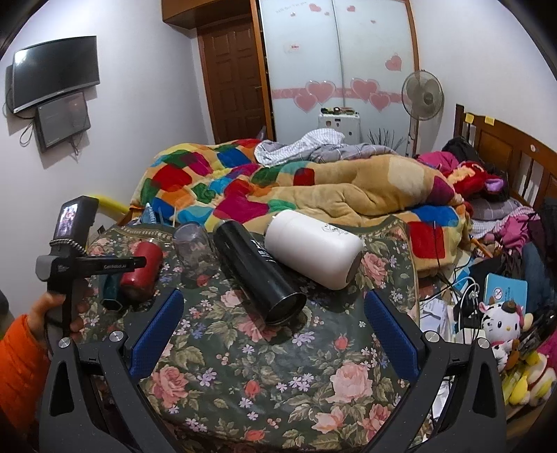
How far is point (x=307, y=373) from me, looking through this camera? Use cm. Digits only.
21.5
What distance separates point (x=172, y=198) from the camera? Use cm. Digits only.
72.4
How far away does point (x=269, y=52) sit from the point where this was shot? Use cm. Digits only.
154.0
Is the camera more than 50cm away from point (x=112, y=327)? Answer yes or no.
No
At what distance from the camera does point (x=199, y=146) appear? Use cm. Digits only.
102.7
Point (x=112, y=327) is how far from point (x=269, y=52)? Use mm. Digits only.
2281
